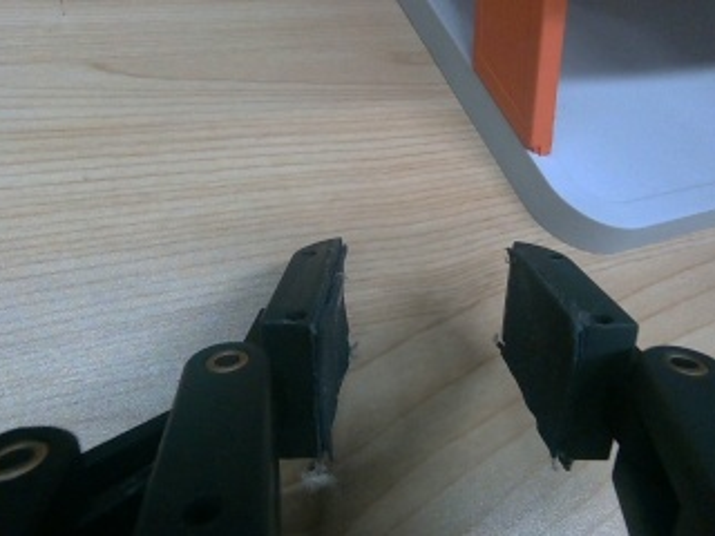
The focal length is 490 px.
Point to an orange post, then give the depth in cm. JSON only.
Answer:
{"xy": [517, 68], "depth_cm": 13.1}

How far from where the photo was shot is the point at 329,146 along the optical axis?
0.138m

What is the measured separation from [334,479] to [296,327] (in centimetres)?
4.0

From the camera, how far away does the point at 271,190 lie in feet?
0.416

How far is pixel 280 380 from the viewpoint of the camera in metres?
0.073

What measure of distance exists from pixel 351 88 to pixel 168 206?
6.9 centimetres

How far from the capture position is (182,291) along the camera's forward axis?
0.356ft

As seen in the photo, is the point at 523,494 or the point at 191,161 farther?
the point at 191,161

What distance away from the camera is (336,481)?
94 millimetres

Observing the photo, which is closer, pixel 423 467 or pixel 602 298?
pixel 602 298

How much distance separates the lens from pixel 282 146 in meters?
0.135

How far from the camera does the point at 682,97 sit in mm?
173

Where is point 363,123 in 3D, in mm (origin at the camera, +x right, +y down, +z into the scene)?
(2, -43, 146)

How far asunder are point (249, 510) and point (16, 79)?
136mm

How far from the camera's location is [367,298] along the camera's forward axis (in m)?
0.116

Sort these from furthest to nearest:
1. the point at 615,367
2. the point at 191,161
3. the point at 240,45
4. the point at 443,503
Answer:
1. the point at 240,45
2. the point at 191,161
3. the point at 443,503
4. the point at 615,367

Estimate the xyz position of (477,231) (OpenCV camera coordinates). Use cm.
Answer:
(3.3, -1.0, 13.2)

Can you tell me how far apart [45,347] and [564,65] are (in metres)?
0.175
